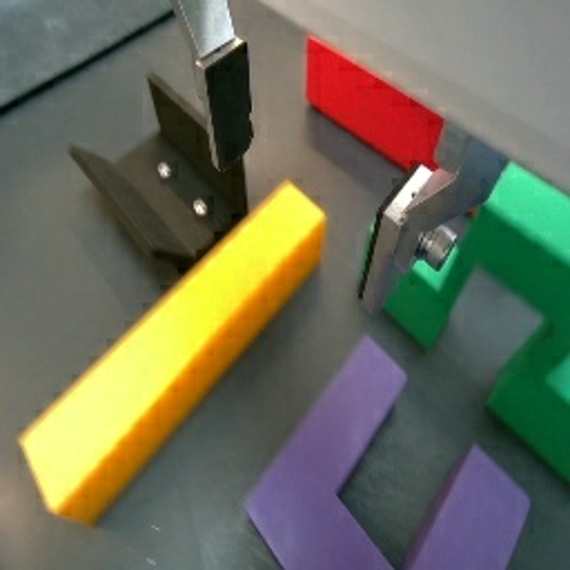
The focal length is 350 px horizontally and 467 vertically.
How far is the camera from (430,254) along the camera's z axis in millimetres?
119

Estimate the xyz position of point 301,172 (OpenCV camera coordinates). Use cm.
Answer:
(2.1, -7.6, 31.5)

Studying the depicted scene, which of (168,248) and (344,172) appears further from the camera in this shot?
(344,172)

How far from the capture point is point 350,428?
183 millimetres

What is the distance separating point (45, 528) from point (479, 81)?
24.8 cm

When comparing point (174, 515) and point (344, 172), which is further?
point (344, 172)

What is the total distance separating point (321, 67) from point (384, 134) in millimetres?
76

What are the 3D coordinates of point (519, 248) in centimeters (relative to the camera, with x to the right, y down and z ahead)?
(10.8, -1.2, 15.5)

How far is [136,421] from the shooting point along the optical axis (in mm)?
181

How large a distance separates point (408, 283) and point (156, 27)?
40.3 centimetres

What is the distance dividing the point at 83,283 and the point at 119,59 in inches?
9.72

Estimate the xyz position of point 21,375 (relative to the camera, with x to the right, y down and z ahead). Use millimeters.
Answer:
(-175, 46, 234)

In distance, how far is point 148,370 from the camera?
0.632ft

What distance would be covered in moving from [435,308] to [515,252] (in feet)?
0.196

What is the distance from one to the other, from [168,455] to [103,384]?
50mm

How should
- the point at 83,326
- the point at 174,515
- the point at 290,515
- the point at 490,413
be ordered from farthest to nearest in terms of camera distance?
the point at 83,326
the point at 490,413
the point at 174,515
the point at 290,515

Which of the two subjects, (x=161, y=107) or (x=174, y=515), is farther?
(x=161, y=107)

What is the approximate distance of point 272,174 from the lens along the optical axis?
0.314 meters

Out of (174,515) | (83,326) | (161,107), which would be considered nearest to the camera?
(174,515)

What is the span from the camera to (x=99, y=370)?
0.193 meters

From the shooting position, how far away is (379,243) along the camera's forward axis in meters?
0.118

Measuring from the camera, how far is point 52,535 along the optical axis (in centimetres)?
19.1

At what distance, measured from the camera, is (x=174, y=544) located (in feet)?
0.617
